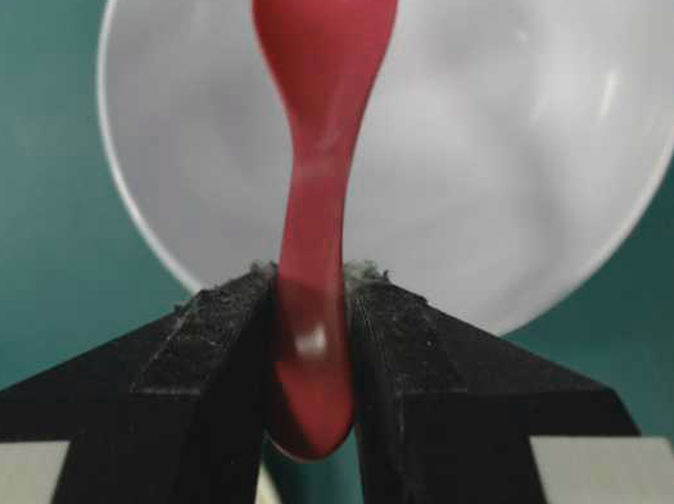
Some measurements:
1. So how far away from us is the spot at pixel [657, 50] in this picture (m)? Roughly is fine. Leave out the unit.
0.21
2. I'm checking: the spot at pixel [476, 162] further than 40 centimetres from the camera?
Nope.
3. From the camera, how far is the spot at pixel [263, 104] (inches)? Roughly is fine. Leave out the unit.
11
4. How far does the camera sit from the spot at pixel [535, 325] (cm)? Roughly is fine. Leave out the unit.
27
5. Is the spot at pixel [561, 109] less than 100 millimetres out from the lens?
Nope.
